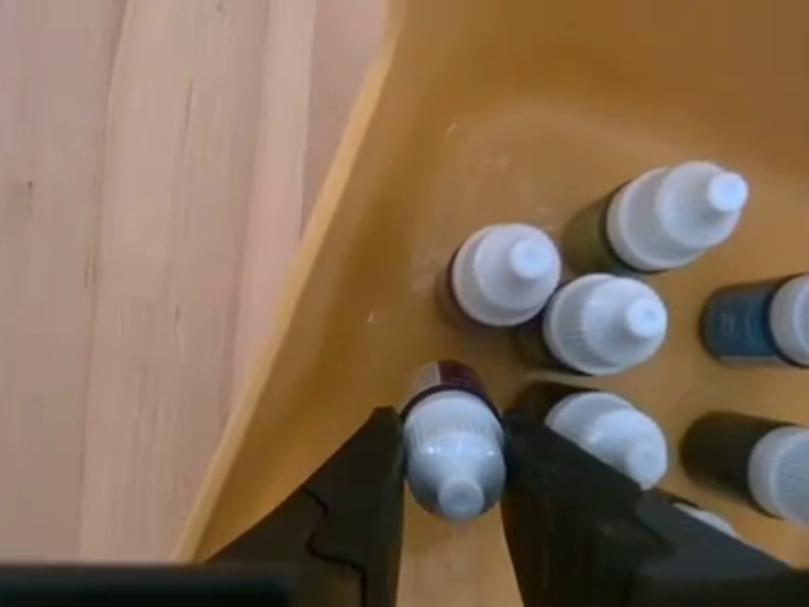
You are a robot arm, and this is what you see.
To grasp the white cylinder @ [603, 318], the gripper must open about 2 centimetres.
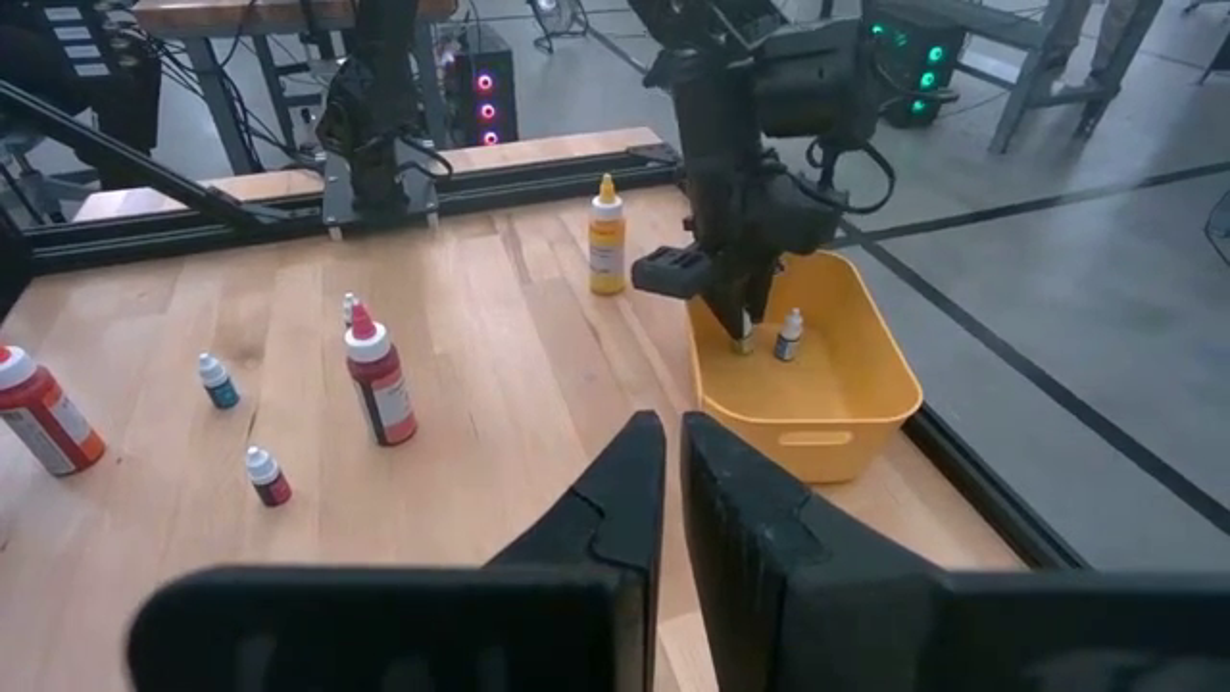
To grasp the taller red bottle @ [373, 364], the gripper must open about 3 centimetres.
